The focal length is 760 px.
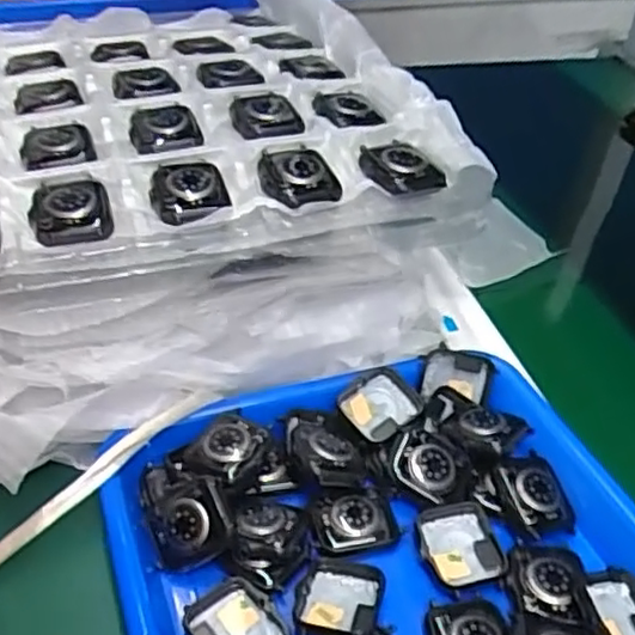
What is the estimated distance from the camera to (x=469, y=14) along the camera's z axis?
160.7 centimetres

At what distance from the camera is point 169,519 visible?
361 millimetres

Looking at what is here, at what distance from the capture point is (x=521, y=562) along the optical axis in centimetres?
37.1

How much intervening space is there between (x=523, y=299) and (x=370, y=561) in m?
0.280

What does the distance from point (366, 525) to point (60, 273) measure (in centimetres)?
19.3

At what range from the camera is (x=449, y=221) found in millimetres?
414

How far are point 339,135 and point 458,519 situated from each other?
0.220 meters

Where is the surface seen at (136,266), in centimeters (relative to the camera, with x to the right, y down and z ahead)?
(-8.5, -2.4, 35.5)

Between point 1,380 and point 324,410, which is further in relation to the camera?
point 324,410

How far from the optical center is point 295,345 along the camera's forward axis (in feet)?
1.392

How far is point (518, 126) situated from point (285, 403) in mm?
750

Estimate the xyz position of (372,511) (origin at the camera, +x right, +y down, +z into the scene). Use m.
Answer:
(0.028, 0.099, 0.386)

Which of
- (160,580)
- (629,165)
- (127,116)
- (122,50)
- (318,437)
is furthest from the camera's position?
(629,165)

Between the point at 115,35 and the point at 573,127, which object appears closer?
the point at 115,35

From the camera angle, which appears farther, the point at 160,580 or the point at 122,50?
the point at 122,50

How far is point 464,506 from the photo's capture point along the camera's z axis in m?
0.388

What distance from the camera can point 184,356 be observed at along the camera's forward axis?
40.9 centimetres

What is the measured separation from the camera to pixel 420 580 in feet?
1.194

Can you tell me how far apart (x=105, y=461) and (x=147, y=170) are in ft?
0.499

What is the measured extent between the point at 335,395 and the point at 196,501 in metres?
0.109

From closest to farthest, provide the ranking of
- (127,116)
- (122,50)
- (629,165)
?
(127,116) < (122,50) < (629,165)

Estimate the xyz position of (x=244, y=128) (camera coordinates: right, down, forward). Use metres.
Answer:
(-0.042, -0.109, 0.445)

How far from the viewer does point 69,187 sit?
0.382 m
